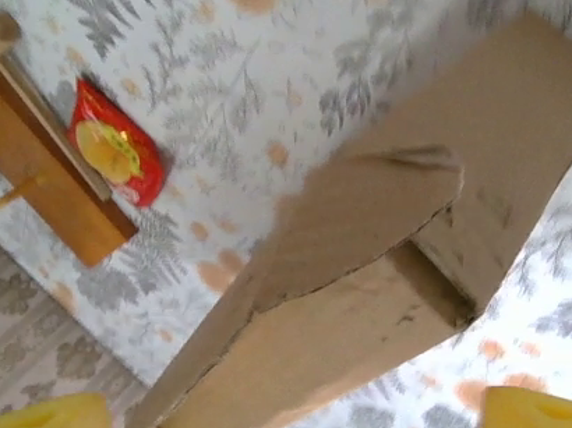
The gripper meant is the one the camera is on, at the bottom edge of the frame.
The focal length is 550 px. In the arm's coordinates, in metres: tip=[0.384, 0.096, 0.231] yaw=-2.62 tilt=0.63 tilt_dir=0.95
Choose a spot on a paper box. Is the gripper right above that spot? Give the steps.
Paper box: pixel (410, 261)
Spot straight below the gripper: (562, 26)
Offset right in the picture: about -0.002 m
Offset up in the picture: about -0.011 m
Picture right, in the arm's axes = (cos(yaw), sin(yaw)) = (cos(-2.62), sin(-2.62)) = (-0.867, -0.498)
Picture up, in the arm's axes = (-sin(yaw), cos(yaw)) = (0.498, -0.867)
Move = offset right * picture right + offset up * picture up = -0.002 * (-0.867, -0.498) + (-0.011) * (0.498, -0.867) = (-0.004, 0.011) m
Goal = tip + move = (0.384, 0.096) + (-0.004, 0.011) = (0.380, 0.107) m
Length of the move = sqrt((-0.004)^2 + 0.011^2) = 0.012 m
Lined up (within 0.02 m)? 0.012 < 0.02, so yes
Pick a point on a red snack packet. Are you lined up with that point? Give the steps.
Red snack packet: pixel (109, 140)
Spot straight below the gripper: (562, 26)
Offset right in the picture: about -0.309 m
Offset up in the picture: about -0.150 m
Picture right, in the arm's axes = (cos(yaw), sin(yaw)) = (cos(-2.62), sin(-2.62)) = (-0.867, -0.498)
Picture up, in the arm's axes = (-sin(yaw), cos(yaw)) = (0.498, -0.867)
Move = offset right * picture right + offset up * picture up = -0.309 * (-0.867, -0.498) + (-0.150) * (0.498, -0.867) = (0.193, 0.284) m
Goal = tip + move = (0.384, 0.096) + (0.193, 0.284) = (0.577, 0.380) m
Length of the move = sqrt(0.193^2 + 0.284^2) = 0.343 m
Lined up (within 0.02 m)? 0.343 >= 0.02, so no
